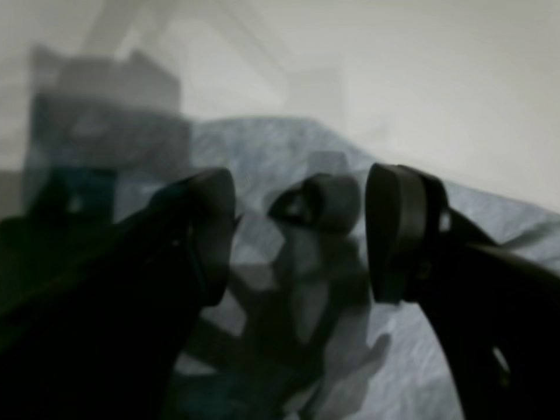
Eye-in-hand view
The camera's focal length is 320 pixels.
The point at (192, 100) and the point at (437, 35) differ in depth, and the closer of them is the point at (192, 100).
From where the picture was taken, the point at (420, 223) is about 8 centimeters away.
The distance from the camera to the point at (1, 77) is 12 centimeters.
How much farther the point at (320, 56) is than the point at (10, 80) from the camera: 5 centimeters.
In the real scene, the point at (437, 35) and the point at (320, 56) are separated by 9 centimeters, point to point.
